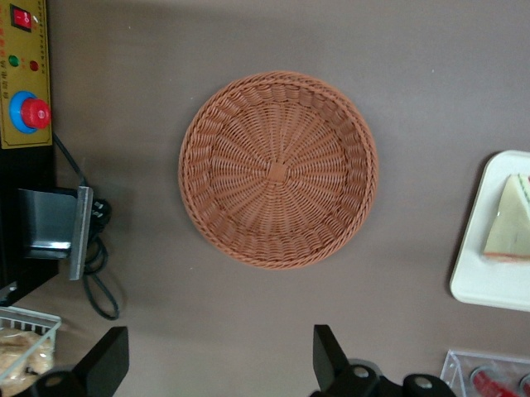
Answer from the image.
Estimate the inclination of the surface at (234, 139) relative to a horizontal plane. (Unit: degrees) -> Approx. 2 deg
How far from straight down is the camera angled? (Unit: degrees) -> Approx. 13 deg
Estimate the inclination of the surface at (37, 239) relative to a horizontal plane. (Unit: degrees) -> Approx. 24 deg
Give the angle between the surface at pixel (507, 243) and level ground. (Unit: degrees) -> Approx. 19 deg
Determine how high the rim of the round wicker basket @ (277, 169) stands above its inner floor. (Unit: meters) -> Approx. 0.044 m
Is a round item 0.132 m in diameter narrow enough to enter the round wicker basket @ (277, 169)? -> Yes
